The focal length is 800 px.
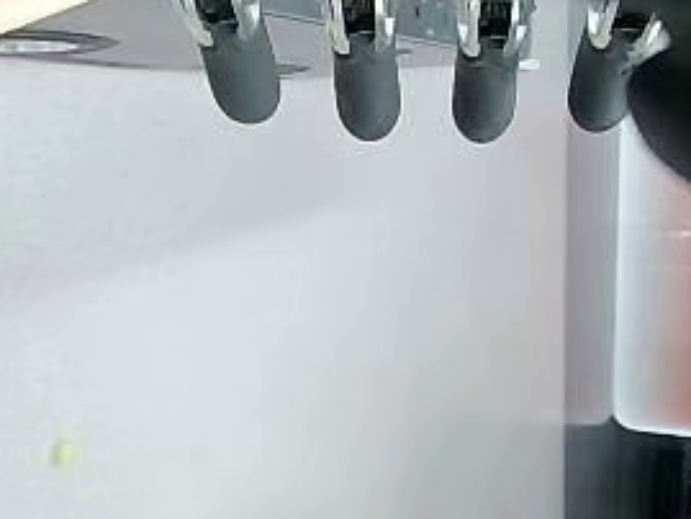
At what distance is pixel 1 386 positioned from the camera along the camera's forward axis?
1.030 m

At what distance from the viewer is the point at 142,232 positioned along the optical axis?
1.245 meters

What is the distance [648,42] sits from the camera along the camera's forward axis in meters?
0.137

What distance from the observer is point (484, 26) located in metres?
0.173
